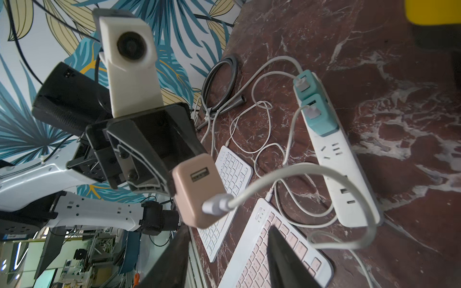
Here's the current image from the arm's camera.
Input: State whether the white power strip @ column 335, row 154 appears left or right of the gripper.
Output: The white power strip @ column 335, row 154? right.
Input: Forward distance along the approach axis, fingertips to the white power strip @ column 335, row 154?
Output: About 127 mm.
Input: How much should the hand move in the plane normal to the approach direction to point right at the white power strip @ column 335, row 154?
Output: The gripper should go 145 mm right and 24 mm down.
